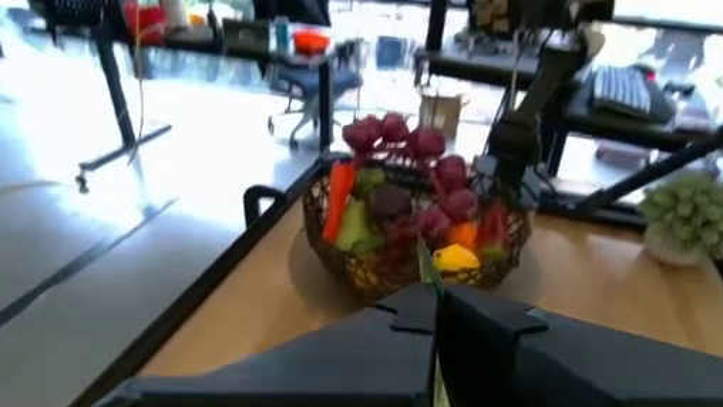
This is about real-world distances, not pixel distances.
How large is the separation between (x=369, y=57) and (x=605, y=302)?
3.282m

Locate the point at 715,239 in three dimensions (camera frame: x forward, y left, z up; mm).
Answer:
(626, -511, -52)

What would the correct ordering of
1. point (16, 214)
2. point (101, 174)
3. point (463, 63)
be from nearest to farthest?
point (463, 63) → point (16, 214) → point (101, 174)

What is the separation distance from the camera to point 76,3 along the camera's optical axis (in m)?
2.393

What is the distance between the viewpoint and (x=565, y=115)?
1.179 m

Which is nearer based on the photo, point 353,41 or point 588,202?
point 588,202

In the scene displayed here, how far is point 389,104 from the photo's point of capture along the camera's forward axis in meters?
3.615

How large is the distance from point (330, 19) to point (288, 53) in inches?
51.83

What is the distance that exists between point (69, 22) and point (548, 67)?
248.3cm

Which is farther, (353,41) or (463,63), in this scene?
(353,41)

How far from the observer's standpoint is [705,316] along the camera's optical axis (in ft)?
2.021

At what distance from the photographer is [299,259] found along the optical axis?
69.5 cm

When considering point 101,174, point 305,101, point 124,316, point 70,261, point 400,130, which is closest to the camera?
point 400,130

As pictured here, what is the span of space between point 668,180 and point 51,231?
234.3 centimetres

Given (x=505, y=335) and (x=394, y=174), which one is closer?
(x=505, y=335)

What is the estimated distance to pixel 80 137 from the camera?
2.962m

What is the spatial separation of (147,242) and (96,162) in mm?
894

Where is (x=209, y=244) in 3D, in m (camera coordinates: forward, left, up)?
(2.117, 0.679, -0.184)

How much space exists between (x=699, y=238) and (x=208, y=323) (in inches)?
27.51

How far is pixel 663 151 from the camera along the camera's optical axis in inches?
41.22

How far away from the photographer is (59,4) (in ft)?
7.887

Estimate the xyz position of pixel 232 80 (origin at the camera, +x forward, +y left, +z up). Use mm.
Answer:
(3753, 1009, 969)

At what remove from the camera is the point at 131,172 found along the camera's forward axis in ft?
8.733
